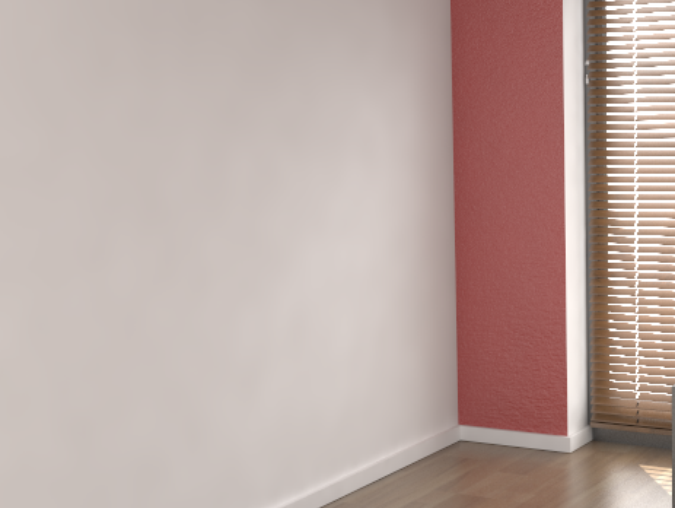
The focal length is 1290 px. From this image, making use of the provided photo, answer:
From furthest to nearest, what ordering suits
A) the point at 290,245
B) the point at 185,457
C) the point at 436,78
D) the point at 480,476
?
the point at 436,78 > the point at 480,476 > the point at 290,245 > the point at 185,457

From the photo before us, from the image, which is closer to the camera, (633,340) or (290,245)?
(290,245)

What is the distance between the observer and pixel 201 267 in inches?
158

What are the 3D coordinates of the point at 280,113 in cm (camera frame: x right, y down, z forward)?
(-19, -47, 431)

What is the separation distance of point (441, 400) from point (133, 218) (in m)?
1.97

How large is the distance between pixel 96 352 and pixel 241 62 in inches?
41.7

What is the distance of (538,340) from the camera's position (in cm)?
518

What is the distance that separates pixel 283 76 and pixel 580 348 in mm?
1778

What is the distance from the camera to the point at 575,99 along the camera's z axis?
16.7 feet

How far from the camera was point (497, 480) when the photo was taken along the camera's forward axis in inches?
188

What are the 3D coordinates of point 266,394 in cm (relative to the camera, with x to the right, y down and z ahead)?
(-23, 46, 430)

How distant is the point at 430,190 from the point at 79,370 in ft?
6.50

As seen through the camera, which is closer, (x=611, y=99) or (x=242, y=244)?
(x=242, y=244)

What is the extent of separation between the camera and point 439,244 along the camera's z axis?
5.24m

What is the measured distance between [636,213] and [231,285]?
1.86 metres

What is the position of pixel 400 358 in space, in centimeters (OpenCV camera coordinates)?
(24, 40, 501)

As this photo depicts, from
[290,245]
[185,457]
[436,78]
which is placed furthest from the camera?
[436,78]

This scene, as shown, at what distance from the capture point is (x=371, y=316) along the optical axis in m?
4.82

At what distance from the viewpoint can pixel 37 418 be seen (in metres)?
3.47

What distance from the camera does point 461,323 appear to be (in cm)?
537

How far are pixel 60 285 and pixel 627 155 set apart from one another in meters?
2.48

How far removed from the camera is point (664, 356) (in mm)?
5066

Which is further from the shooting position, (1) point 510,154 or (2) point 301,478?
(1) point 510,154
